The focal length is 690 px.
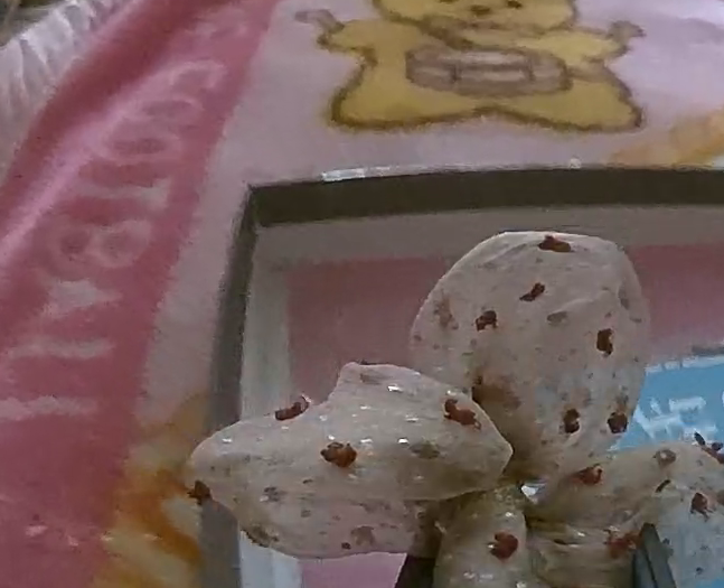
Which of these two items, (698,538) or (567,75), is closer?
(698,538)

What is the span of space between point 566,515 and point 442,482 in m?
0.023

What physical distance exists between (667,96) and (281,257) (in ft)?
0.786

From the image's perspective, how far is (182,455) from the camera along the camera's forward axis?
207mm

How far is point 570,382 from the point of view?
0.117 m

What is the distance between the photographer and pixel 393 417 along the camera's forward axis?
0.109 metres

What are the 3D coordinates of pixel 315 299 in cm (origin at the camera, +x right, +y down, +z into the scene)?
(-1.7, 0.2, 24.4)

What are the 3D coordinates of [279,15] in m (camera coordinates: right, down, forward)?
(-0.059, -0.174, 0.409)

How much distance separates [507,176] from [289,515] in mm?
167

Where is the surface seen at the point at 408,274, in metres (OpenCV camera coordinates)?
(0.017, -0.007, 0.249)

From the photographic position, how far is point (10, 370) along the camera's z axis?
0.233 m

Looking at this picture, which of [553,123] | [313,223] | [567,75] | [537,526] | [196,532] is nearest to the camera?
[537,526]

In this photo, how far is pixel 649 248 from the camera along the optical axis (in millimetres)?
255

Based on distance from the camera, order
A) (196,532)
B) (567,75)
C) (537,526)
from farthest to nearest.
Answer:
(567,75), (196,532), (537,526)

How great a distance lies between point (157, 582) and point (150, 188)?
174mm

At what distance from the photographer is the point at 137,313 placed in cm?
24.9

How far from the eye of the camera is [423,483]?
0.103 metres

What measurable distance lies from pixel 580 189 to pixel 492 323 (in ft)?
0.471

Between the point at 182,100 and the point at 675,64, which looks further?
the point at 675,64

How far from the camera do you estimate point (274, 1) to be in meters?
0.423

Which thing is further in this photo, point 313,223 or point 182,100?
point 182,100

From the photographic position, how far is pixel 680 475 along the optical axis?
11.2 centimetres

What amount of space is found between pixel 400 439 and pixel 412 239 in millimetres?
151
